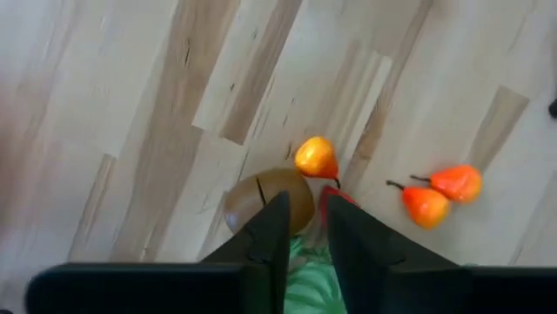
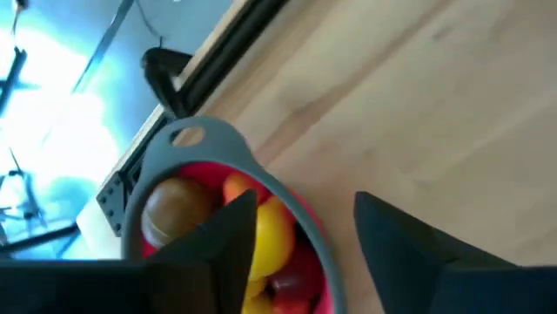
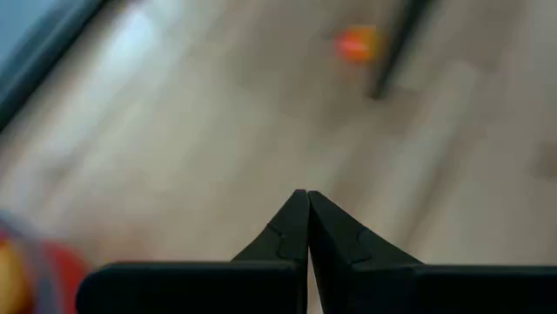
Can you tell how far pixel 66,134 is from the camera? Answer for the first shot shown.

~0.22 m.

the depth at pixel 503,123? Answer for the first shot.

~0.25 m.

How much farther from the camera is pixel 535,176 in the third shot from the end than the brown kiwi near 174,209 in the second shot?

0.04 m.

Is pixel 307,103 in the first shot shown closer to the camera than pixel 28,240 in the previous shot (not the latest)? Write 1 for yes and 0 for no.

1

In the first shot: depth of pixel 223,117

~0.23 m.

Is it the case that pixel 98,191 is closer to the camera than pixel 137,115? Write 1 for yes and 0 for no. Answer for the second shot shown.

1

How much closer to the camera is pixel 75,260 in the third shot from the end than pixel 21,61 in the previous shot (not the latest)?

2.11 m.

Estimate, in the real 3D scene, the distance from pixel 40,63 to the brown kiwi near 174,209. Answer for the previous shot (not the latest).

~2.82 m.

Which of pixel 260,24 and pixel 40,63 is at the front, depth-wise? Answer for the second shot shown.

Pixel 260,24.

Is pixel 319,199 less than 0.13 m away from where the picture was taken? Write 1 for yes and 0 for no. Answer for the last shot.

1

